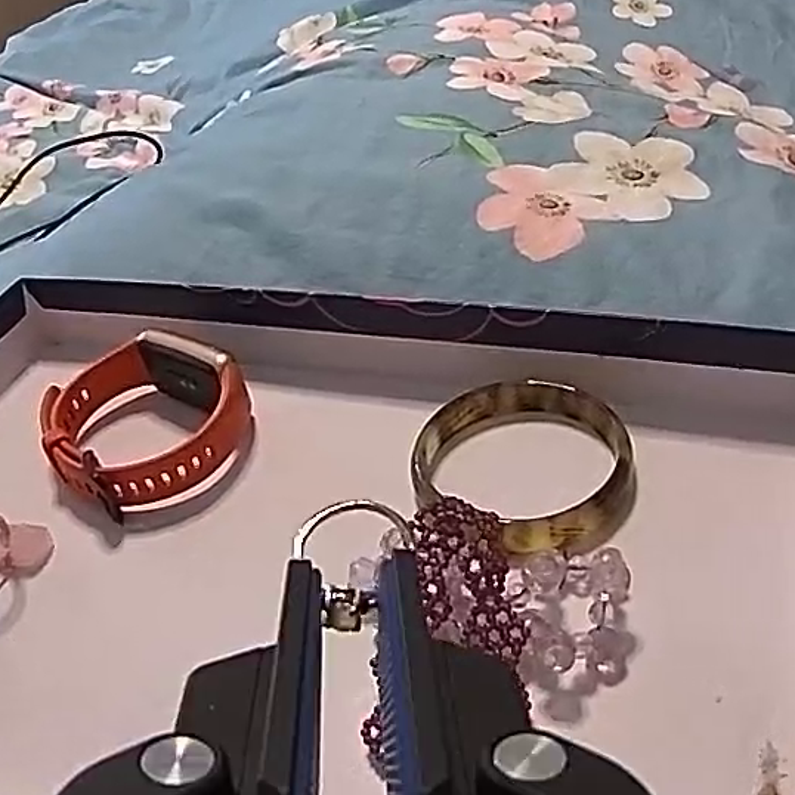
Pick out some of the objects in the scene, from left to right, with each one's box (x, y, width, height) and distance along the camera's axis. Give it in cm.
- red smart watch: [40, 330, 213, 196], 28.4 cm
- tortoiseshell bangle: [412, 380, 225, 177], 22.4 cm

